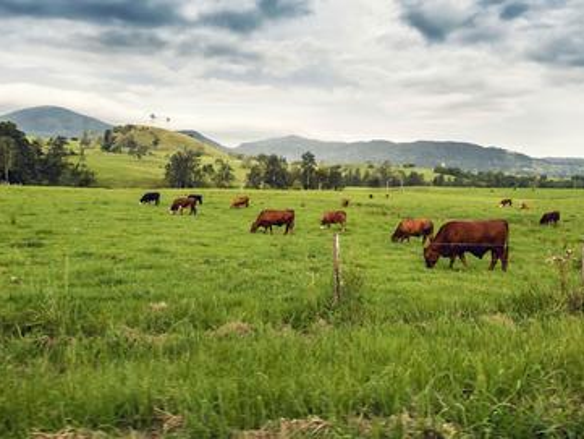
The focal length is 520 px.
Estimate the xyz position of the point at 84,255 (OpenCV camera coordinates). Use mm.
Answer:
(-7246, 1253, 18448)

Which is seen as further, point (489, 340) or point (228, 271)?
point (228, 271)

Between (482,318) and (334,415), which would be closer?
(334,415)

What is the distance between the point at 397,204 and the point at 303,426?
5521cm

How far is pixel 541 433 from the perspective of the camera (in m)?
4.32

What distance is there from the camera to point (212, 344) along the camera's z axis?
7.19 m

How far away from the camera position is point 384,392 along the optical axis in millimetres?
4866

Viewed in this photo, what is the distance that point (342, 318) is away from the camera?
961 centimetres

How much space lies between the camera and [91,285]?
13.1 meters

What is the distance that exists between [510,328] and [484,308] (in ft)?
8.40

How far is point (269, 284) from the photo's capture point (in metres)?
13.6

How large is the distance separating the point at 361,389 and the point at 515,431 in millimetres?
1369

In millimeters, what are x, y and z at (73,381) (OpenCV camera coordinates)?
(-2215, 1647, 5351)

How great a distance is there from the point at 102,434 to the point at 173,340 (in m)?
3.46

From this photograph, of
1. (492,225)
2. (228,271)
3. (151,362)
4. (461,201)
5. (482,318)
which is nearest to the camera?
(151,362)

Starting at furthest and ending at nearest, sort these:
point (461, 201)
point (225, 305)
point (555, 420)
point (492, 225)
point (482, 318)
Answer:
point (461, 201) > point (492, 225) > point (225, 305) > point (482, 318) > point (555, 420)

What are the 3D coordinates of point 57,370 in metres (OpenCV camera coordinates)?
(-2.89, 1.86, 6.50)

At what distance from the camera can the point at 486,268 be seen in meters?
18.6

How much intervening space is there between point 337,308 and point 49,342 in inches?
195

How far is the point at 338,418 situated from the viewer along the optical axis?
456cm

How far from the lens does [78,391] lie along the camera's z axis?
4.97 meters

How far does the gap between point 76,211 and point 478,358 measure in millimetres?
33994

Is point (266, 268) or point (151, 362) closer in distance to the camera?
point (151, 362)
